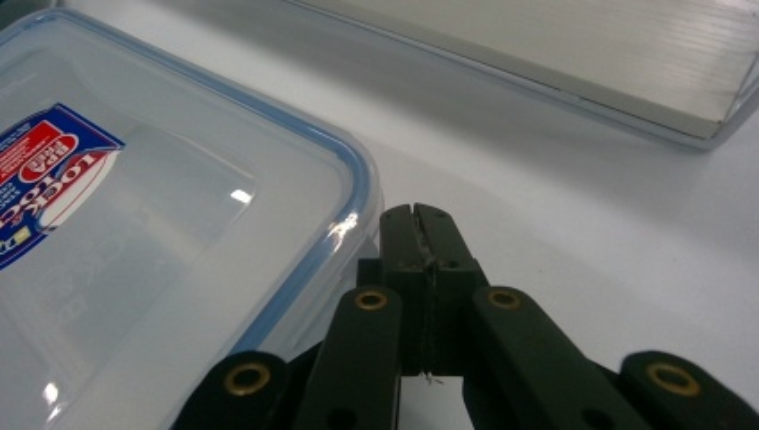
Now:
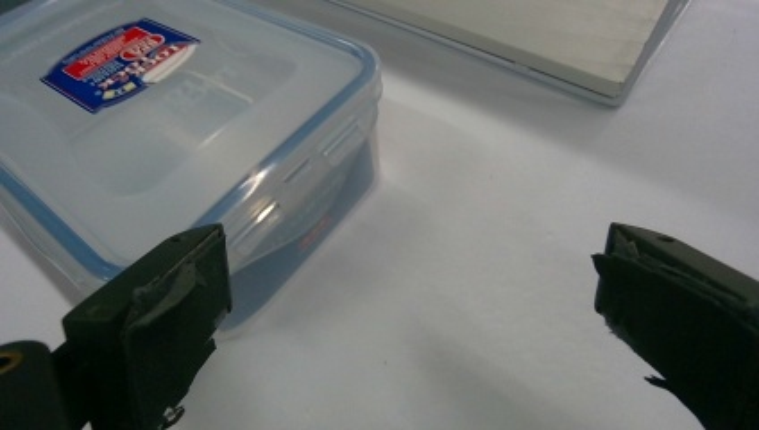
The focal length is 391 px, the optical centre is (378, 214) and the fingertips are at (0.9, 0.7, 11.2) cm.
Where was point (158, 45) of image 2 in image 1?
[68, 154]
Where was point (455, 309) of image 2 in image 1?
out of view
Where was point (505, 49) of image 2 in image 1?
[548, 74]
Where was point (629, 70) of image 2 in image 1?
[730, 101]
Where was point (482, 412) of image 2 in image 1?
out of view
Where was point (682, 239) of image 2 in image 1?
out of view
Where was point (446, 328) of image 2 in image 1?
out of view
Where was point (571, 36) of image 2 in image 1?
[641, 51]
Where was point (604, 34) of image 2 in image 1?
[688, 45]
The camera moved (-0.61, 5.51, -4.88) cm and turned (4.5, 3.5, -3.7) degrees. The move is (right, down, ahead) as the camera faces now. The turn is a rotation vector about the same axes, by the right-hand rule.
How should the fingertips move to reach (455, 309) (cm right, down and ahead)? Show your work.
Same point in image 1: out of view, so can't triangulate
Estimated depth: about 16.1 cm
Right of the camera = (x - centre x) * depth / focal length = (455 - 378) * 16.1 / 391 = 3.2 cm
Down from the camera = (y - centre y) * depth / focal length = (309 - 214) * 16.1 / 391 = 3.9 cm
From the fingertips = (right, down, depth) - fingertips = (3.2, 3.9, 16.1) - (0.9, 0.7, 11.2) = (2.3, 3.2, 4.9) cm
Between the fingers? no
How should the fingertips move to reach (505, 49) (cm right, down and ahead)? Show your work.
Same point in image 1: (548, 74)
Lens distortion: small
Corrected for the turn = (548, 74) rotated by (-4.5, -3.5, 3.7) degrees = (524, 121)
Disparity in y = 121 - 49 = 72 px
Pixels from centre = 121 - 214 = -93 px
Depth = (focal length * move down - pixels from centre * move ahead) / disparity = (391 * 5.51 - (-93) * (-4.88)) / 72 = (2154.41 - 453.84) / 72 = 1700.57 / 72 = 23.6 cm
Right of the camera = (x - centre x) * depth / focal length = (505 - 378) * 23.6 / 391 = 7.7 cm
Down from the camera = (y - centre y) * depth / focal length = (49 - 214) * 23.6 / 391 = -10.0 cm
From the fingertips = (right, down, depth) - fingertips = (7.7, -10.0, 23.6) - (0.9, 0.7, 11.2) = (6.8, -10.7, 12.4) cm
Between the fingers? no
